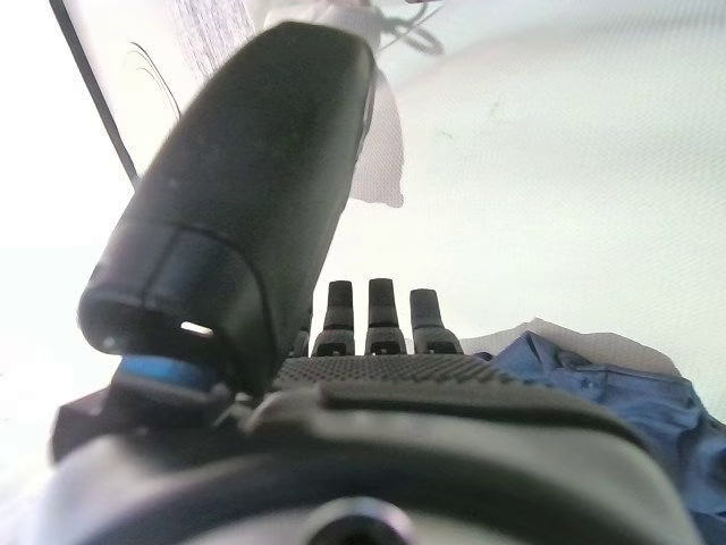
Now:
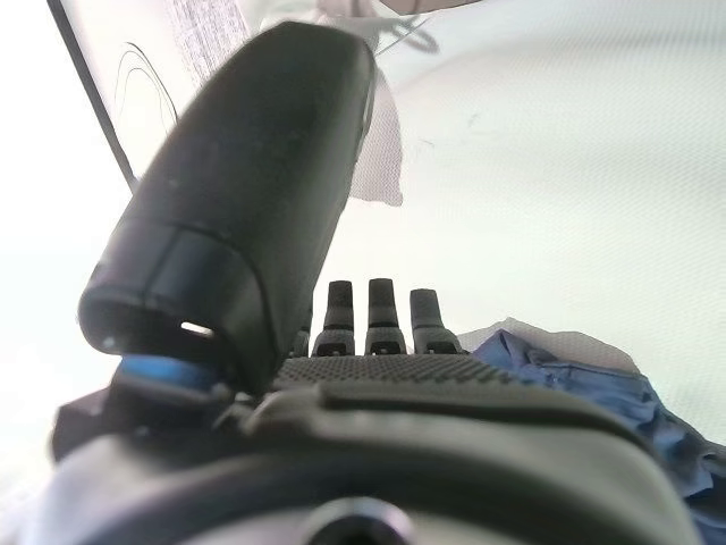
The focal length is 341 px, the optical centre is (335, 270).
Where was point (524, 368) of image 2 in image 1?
[556, 372]
